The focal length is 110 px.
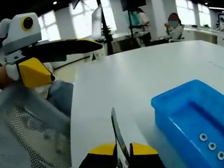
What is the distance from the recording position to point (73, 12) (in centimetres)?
328.7

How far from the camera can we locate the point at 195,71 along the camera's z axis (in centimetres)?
30.2

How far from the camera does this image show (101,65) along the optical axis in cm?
53.9

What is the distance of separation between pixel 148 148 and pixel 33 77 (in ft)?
0.413

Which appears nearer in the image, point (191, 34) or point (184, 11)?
point (191, 34)

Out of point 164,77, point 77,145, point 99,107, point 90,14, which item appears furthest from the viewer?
point 90,14

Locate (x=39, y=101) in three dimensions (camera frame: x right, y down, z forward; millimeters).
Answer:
(-154, 35, 193)

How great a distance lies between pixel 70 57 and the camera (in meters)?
4.013

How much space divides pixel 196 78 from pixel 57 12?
4531 millimetres

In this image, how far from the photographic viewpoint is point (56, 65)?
398.2 cm

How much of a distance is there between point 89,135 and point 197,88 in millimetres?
232

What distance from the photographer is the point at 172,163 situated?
0.349 ft

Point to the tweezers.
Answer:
(117,134)

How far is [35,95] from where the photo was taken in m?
0.190

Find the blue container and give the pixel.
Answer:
[173,129]

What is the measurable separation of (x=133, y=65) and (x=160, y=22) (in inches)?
157.01

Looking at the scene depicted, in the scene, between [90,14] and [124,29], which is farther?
[124,29]

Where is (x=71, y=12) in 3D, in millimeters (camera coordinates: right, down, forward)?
(-1552, -2648, 3255)

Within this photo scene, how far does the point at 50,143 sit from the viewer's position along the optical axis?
16.3 cm
